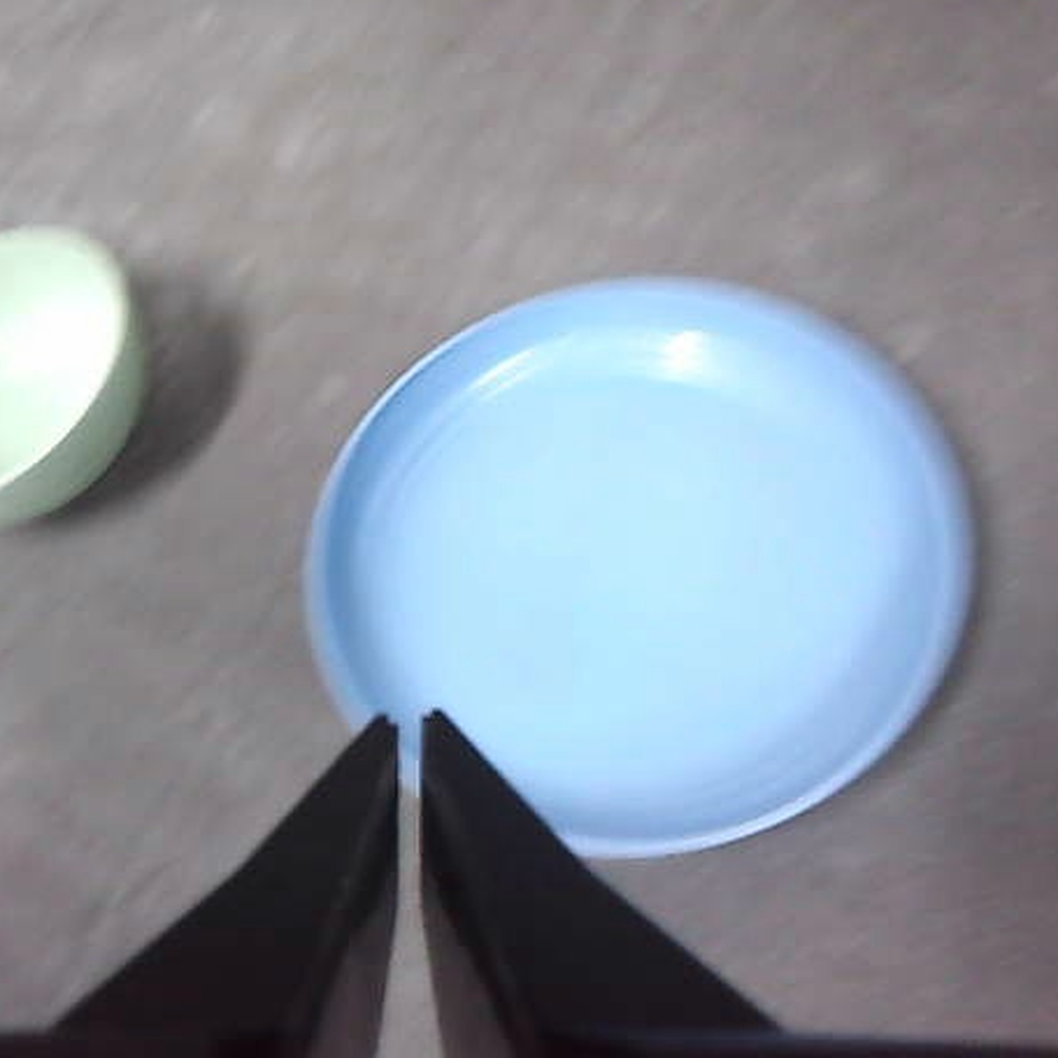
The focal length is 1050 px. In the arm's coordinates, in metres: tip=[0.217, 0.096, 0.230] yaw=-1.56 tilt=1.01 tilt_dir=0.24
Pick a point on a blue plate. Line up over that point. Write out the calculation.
Blue plate: at (647, 529)
Where the gripper would land: (658, 1018)
Gap right in the image ≈ 0.018 m
Gap up in the image ≈ 0.147 m
Image right, in the arm's axes = (cos(yaw), sin(yaw)) = (cos(-1.56), sin(-1.56)) = (0.011, -1.000)
Image up, in the arm's axes = (-sin(yaw), cos(yaw)) = (1.000, 0.011)
Move = gap right · image right + gap up · image up = 0.018 · (0.011, -1.000) + 0.147 · (1.000, 0.011) = (0.147, -0.016) m
Target = tip + move = (0.217, 0.096) + (0.147, -0.016) = (0.364, 0.080) m
Length of the move = √(0.147² + (-0.016)²) = 0.148 m
Already lined up (within 0.02 m)? 0.148 ≥ 0.02, so no
